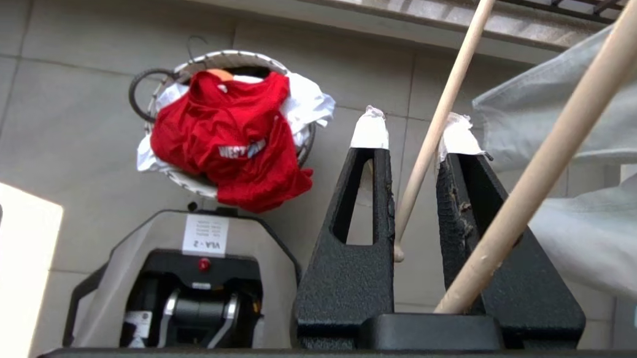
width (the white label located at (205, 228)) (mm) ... 100
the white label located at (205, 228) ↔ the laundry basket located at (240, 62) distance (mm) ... 409
